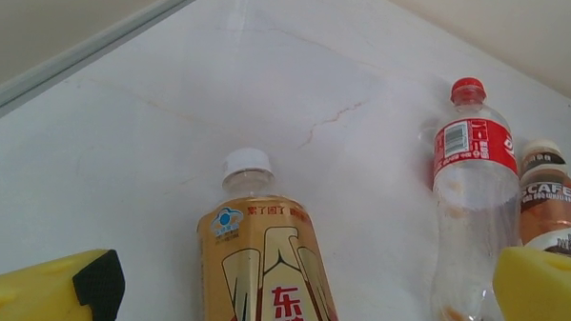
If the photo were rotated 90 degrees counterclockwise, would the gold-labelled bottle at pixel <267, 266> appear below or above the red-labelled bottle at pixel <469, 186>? below
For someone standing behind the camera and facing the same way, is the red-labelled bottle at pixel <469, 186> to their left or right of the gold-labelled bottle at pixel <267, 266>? right
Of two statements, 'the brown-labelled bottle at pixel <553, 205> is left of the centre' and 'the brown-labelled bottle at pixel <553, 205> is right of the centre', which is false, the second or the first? the first
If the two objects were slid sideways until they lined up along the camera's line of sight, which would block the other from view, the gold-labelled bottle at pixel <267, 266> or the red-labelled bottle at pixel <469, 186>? the gold-labelled bottle
